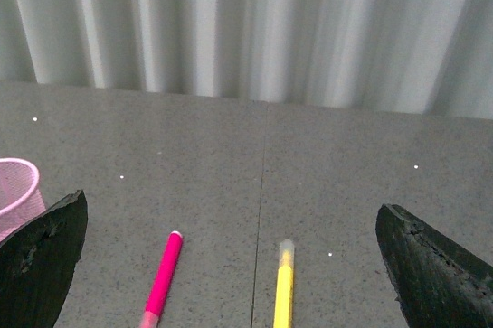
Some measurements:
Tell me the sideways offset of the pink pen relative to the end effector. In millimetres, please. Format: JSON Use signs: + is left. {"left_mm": 53}
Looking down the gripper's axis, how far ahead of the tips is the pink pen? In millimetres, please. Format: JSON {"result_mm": 125}
